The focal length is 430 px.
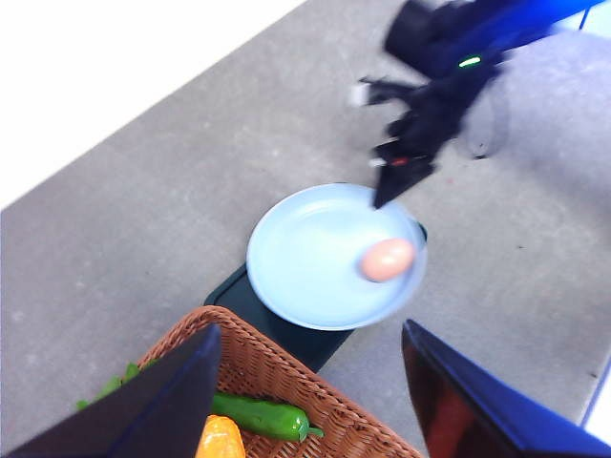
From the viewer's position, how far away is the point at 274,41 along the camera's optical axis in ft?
3.00

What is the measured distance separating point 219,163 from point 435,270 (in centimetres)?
38.0

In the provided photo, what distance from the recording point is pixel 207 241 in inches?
23.71

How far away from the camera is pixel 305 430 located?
1.316 feet

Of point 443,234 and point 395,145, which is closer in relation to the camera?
point 395,145

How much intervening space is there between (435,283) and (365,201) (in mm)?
144

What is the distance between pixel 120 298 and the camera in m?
0.56

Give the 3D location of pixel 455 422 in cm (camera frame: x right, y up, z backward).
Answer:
(2.8, -4.0, -8.9)

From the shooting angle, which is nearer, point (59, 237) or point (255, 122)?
point (59, 237)

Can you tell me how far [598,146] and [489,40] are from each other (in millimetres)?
386

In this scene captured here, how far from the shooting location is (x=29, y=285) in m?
0.59

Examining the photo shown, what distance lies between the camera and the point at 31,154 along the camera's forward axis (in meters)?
0.68

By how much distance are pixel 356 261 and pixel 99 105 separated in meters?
0.52

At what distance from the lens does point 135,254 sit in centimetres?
60.3

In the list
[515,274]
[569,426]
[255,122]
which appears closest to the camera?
[569,426]

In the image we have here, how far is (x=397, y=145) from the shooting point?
1.551 feet

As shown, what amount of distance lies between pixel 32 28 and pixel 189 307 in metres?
0.45

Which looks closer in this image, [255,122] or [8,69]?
[8,69]

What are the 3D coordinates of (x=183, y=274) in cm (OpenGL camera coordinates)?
(-17.7, -6.1, -57.3)

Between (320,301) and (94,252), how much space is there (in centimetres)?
33.6

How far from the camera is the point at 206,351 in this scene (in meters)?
0.11

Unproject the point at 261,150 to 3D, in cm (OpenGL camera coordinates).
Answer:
(-9.3, 12.8, -71.2)

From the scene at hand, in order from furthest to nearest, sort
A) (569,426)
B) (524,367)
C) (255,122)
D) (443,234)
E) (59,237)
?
1. (255,122)
2. (59,237)
3. (443,234)
4. (524,367)
5. (569,426)
